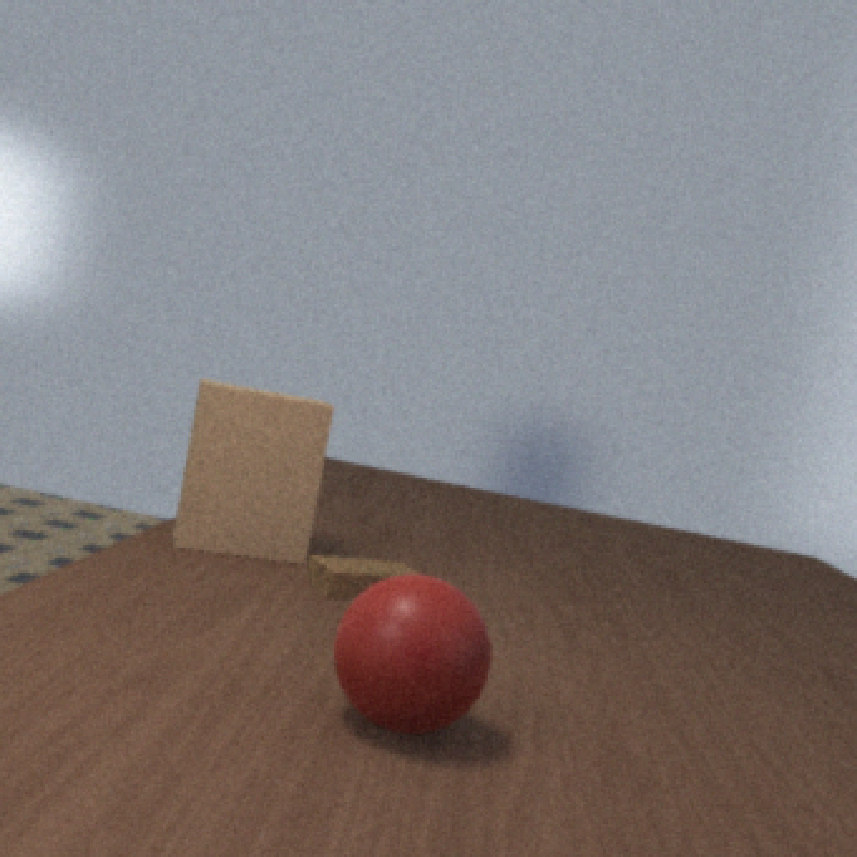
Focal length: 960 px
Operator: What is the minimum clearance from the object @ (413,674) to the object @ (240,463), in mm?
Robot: roughly 266 mm
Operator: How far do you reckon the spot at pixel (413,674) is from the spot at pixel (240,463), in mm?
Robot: roughly 340 mm
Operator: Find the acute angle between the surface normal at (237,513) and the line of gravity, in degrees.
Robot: roughly 90 deg
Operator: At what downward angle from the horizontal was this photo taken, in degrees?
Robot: roughly 3 deg
